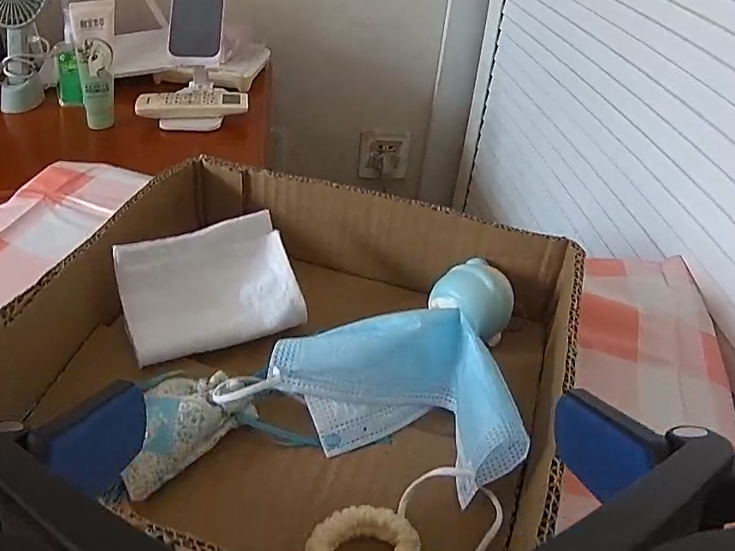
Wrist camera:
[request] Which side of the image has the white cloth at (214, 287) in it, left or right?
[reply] left
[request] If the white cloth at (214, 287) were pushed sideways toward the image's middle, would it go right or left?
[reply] right
